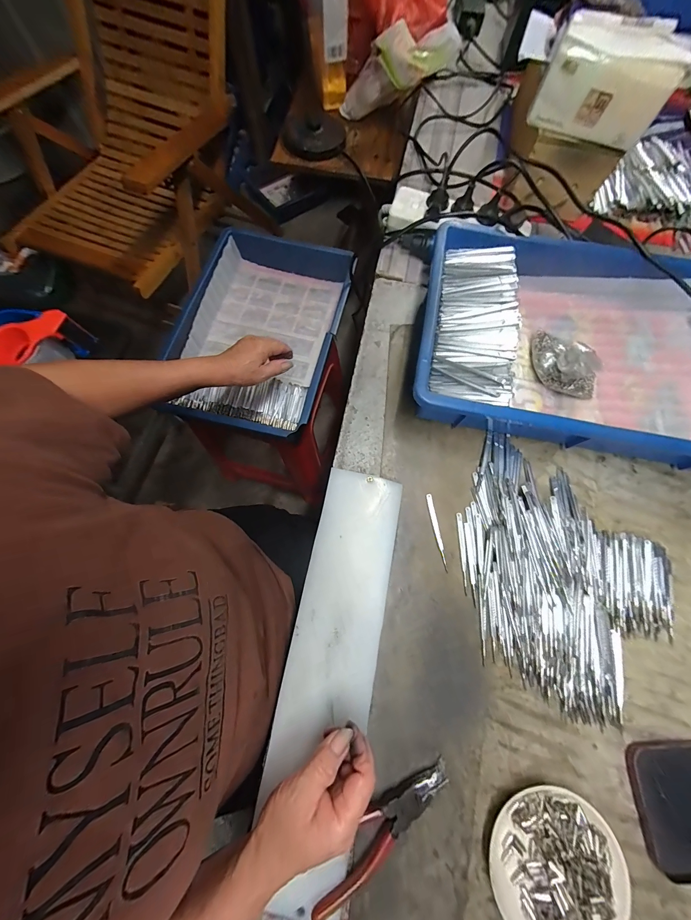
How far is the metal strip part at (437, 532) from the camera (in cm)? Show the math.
Edge pixels: (427, 493), (446, 571)
Physical size ≈ 9.9 cm
Size in pixels = √((446 − 427)² + (571 − 493)²) = 80 px
Focal length ≈ 310 px
Depth = focal length × physical size / size in pixels = 310 × 9.9 / 80 = 38.4 cm
